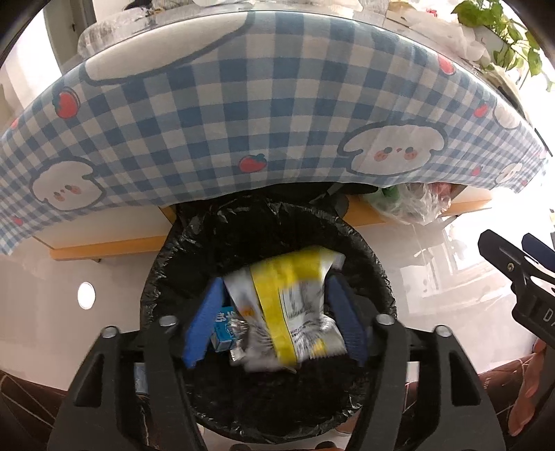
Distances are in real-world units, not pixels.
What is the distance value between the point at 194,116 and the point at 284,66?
0.208 ft

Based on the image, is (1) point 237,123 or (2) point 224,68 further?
(1) point 237,123

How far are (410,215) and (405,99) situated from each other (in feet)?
0.83

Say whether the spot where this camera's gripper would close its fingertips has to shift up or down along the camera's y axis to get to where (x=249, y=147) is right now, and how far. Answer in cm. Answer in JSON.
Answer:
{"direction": "up", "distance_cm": 9.5}

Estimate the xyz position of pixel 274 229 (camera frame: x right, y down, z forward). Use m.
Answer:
(-0.002, 0.002, 0.271)

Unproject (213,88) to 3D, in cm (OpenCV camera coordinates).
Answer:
(-3.6, -8.1, 10.1)

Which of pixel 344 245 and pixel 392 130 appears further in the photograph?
pixel 344 245

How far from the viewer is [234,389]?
23.0 cm

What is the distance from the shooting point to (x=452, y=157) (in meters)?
0.18

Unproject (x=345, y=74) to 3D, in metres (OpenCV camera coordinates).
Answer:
(0.043, -0.094, 0.101)

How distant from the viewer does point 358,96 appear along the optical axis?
0.12 meters

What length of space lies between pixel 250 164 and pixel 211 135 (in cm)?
4.4

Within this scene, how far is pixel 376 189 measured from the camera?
321 millimetres

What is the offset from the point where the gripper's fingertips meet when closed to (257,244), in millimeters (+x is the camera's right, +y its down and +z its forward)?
(-25, -12, 167)

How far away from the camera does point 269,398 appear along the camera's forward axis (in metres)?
0.23

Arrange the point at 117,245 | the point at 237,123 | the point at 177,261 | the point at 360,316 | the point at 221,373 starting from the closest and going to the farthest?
the point at 360,316
the point at 237,123
the point at 177,261
the point at 221,373
the point at 117,245

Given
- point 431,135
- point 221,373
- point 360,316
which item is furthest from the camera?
point 221,373

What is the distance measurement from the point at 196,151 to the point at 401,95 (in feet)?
0.52

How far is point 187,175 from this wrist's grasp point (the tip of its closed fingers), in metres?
0.11

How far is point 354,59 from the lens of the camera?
0.297ft

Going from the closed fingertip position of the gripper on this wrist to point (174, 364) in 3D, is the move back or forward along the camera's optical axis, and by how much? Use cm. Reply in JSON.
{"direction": "back", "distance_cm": 7.7}

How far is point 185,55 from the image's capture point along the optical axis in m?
0.08

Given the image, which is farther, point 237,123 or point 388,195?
point 388,195

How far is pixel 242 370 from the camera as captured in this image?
28.7cm

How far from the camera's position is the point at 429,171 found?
0.20 meters

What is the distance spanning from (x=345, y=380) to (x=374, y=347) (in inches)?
7.84

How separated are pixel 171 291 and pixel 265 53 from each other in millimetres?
251
